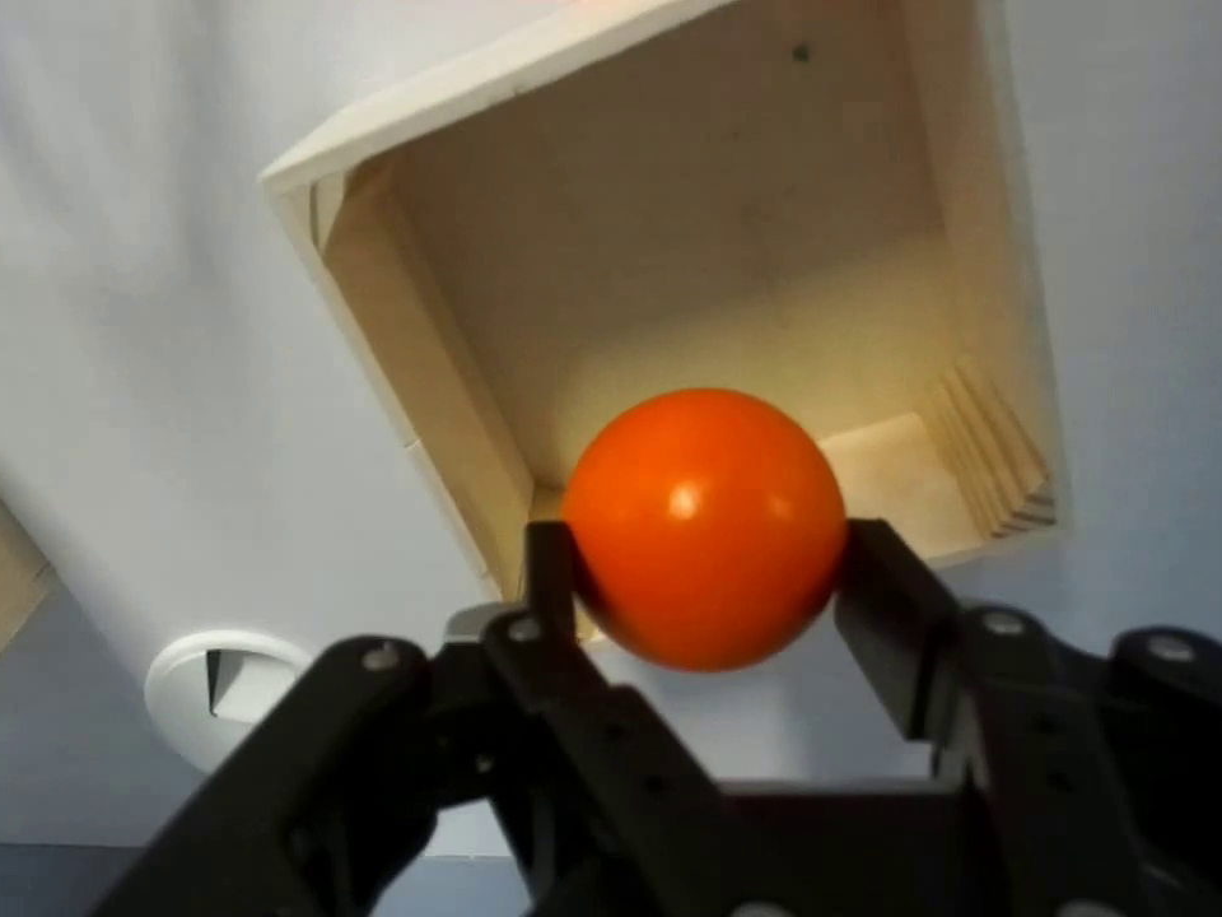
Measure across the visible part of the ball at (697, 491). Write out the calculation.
Physical size ~ 4.9 cm
Opposite edges: (674, 391), (739, 669)
Size in pixels = sqrt((739 - 674)**2 + (669 - 391)**2) = 285 px
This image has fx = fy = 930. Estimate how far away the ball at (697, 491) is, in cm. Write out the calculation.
Depth = focal length * physical size / size in pixels = 930 * 4.9 / 285 = 16.0 cm
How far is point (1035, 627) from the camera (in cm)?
12.4
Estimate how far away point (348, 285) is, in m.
0.19
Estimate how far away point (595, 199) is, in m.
0.23
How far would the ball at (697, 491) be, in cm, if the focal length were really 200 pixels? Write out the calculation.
Depth = focal length * physical size / size in pixels = 200 * 4.9 / 285 = 3.4 cm
